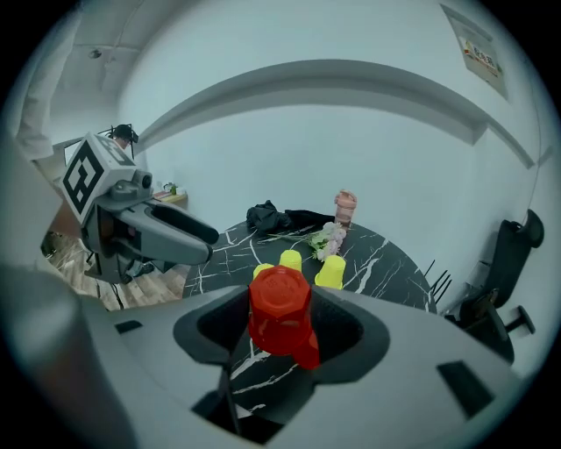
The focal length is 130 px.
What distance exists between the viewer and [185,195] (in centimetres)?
114.5

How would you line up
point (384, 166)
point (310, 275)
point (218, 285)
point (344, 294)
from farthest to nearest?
point (384, 166), point (310, 275), point (218, 285), point (344, 294)

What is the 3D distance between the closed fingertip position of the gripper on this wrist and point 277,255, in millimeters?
324

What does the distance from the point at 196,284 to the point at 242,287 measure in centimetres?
28.9

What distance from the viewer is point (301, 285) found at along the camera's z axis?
106 mm

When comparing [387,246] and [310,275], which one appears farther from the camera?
[387,246]

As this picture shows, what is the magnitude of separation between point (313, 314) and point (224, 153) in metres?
1.01

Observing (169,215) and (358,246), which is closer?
(169,215)

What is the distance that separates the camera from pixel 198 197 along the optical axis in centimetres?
110.1

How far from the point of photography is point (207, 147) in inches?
33.64

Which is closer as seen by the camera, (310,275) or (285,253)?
(285,253)

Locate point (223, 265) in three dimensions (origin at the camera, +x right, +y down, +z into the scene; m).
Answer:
(-0.167, 0.128, 0.370)

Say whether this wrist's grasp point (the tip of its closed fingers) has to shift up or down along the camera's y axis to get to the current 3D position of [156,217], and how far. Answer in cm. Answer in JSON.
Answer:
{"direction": "up", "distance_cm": 6.0}

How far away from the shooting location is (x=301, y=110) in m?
0.56

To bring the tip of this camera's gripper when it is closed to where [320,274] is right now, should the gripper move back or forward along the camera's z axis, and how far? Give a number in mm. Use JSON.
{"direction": "forward", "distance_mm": 208}

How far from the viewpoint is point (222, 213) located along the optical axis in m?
1.06

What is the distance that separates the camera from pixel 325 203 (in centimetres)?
71.9

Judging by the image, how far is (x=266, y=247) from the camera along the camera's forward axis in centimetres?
46.0

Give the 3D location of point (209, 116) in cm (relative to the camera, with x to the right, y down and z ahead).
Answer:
(-50.7, -77.6, 74.0)

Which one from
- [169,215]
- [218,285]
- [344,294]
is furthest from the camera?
[218,285]

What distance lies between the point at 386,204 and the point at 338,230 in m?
0.40

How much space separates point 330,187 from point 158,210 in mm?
715

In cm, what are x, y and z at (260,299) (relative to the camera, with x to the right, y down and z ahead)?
(-1.5, 6.3, 9.9)

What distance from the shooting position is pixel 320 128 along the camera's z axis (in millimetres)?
571

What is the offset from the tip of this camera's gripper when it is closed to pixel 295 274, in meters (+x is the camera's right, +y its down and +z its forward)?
(0.022, -0.007, 0.007)

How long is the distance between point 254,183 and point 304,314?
83.0 cm

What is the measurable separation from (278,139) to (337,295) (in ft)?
2.57
